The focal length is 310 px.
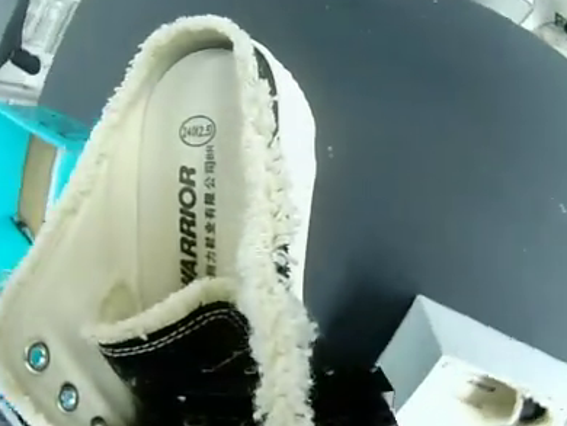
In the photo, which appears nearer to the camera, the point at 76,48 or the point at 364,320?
the point at 364,320

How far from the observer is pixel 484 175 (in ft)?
0.95

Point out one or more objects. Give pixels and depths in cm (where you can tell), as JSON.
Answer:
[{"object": "white shoebox", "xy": [454, 354], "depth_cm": 19.2}, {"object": "shoe", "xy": [178, 268]}]

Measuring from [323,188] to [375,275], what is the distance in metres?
0.12

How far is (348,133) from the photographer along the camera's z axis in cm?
33.0

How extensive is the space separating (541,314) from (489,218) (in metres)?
0.16

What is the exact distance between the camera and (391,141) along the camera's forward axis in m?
0.32

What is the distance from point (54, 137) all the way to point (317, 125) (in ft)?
0.99

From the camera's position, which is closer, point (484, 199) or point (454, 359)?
point (454, 359)

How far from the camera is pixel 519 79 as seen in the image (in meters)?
0.27

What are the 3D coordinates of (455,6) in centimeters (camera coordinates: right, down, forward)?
(21.4, -26.6, 27.8)

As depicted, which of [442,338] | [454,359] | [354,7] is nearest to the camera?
[454,359]

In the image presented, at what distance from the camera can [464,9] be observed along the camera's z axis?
0.902ft

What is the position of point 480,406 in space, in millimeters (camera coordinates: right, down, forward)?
(258, 248, 280)

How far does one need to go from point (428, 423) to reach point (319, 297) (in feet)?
0.81

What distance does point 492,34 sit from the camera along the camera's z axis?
269mm

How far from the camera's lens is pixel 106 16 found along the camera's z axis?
0.42 m

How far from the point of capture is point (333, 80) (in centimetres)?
32.9
